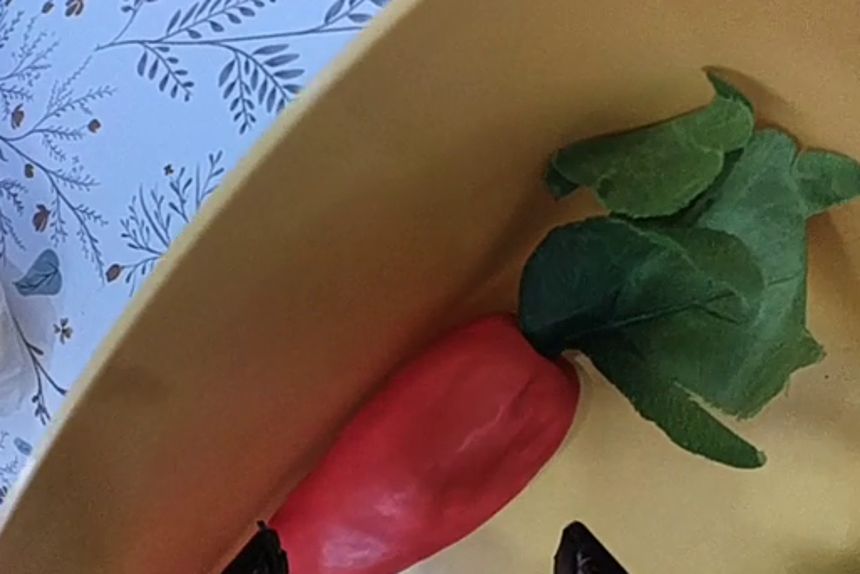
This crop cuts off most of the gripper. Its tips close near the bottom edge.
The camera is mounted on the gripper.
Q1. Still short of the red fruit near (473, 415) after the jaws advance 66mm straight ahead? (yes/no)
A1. no

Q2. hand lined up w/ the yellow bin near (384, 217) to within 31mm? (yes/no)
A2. no

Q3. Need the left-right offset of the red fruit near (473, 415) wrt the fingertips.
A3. 12mm to the right

